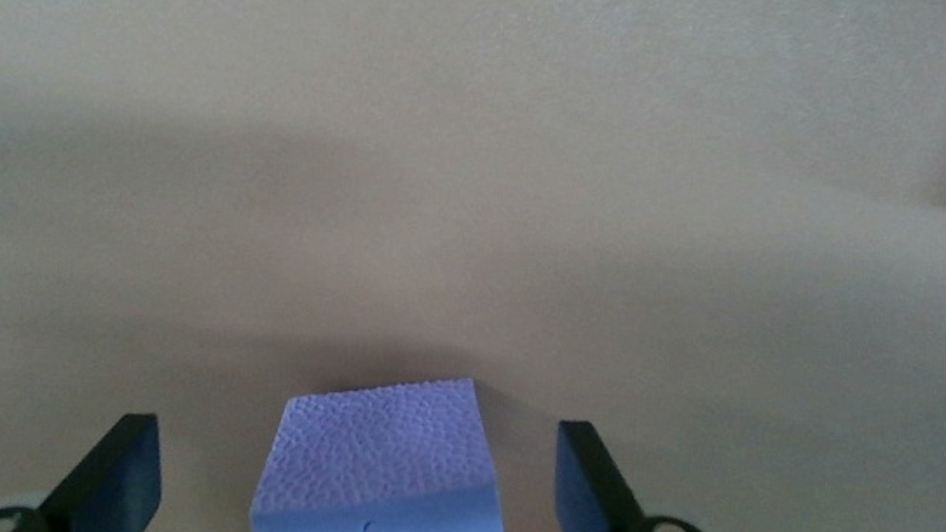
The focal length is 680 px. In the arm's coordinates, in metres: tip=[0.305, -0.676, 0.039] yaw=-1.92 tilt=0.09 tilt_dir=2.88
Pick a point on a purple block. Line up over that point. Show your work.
Purple block: pixel (381, 484)
Spot straight below the gripper: (359, 453)
Error right in the picture ≈ 0.006 m
Error up in the picture ≈ -0.001 m
Picture right, in the arm's axes = (cos(yaw), sin(yaw)) = (cos(-1.92), sin(-1.92)) = (-0.342, -0.940)
Picture up, in the arm's axes = (-sin(yaw), cos(yaw)) = (0.940, -0.342)
Move = error right × picture right + error up × picture up = 0.006 × (-0.342, -0.940) + (-0.001) × (0.940, -0.342) = (-0.003, -0.005) m
Target = tip + move = (0.305, -0.676) + (-0.003, -0.005) = (0.302, -0.681) m
Length of the move = √((-0.003)² + (-0.005)²) = 0.006 m
Already lined up (within 0.02 m)? 0.006 < 0.02, so yes
